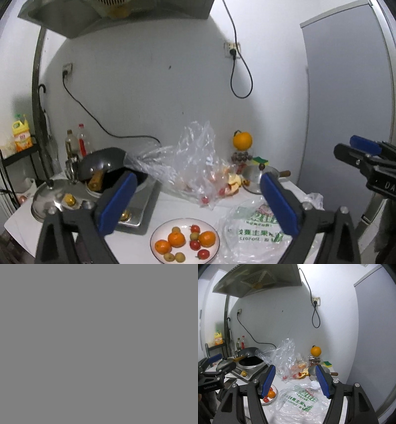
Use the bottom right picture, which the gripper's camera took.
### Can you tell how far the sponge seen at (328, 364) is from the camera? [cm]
Around 72.6 cm

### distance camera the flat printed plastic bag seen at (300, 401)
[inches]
Around 13.0 in

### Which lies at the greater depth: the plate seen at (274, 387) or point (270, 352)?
Point (270, 352)

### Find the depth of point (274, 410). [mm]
Around 252 mm

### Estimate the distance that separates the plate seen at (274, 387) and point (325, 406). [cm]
Around 30.8 cm

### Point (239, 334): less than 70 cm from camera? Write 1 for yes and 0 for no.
0

